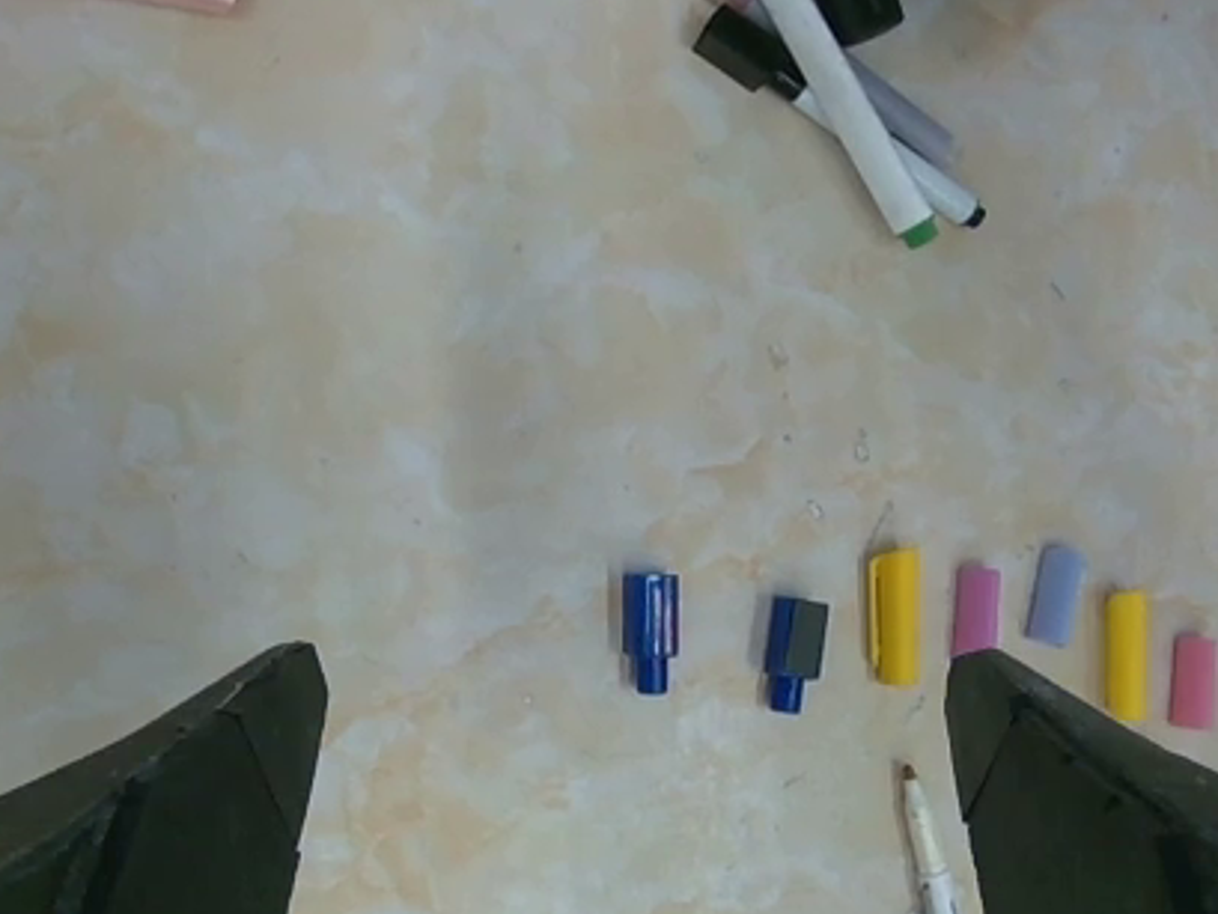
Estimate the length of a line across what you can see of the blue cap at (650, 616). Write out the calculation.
Physical span ≈ 3.4 cm
Edges: (650, 573), (650, 695)
Span in the image = 695 − 573 = 122 px
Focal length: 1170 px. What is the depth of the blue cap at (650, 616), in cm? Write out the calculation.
Distance from the camera = focal length × physical span ÷ span in the image = 1170 × 3.4 ÷ 122 = 32.6 cm
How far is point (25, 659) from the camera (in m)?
0.279
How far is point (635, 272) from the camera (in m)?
0.333
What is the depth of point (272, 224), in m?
0.301
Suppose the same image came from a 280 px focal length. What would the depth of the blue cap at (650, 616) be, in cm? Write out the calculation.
Distance from the camera = focal length × physical span ÷ span in the image = 280 × 3.4 ÷ 122 = 7.8 cm
